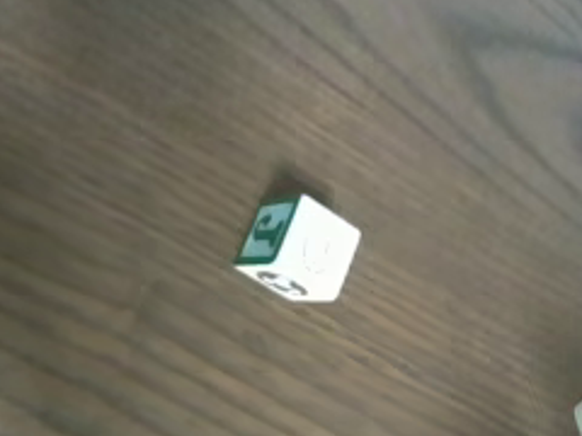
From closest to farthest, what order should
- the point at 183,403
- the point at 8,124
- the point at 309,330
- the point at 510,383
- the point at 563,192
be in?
the point at 8,124 → the point at 183,403 → the point at 309,330 → the point at 510,383 → the point at 563,192

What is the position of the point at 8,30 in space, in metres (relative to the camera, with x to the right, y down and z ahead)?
(-0.099, -0.066, 0.267)

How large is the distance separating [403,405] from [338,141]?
0.390ft

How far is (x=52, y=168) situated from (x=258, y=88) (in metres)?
0.095

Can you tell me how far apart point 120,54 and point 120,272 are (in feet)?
0.268

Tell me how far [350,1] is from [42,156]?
0.160 m

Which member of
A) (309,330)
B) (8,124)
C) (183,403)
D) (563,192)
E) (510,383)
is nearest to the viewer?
(8,124)

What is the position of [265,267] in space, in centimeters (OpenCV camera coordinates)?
(-1.0, 1.9, 29.5)

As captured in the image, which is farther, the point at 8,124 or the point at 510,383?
the point at 510,383

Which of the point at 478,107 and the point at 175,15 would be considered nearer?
the point at 175,15

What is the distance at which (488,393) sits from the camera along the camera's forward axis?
38.6 centimetres

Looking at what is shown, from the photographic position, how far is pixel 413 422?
1.175 ft

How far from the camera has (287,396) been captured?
32.1cm

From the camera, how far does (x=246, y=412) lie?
30.9 cm

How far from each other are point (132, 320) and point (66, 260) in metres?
0.034

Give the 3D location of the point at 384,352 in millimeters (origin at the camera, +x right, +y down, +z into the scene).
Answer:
(39, 59, 352)

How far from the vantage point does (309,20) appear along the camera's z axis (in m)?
0.345

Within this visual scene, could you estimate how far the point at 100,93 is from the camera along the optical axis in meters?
0.286

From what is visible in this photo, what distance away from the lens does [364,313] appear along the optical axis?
348 millimetres

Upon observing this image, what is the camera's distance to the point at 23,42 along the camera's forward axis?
0.270m

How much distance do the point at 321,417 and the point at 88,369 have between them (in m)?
0.106

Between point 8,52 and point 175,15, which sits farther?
point 175,15

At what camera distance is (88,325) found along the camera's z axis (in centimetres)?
27.4
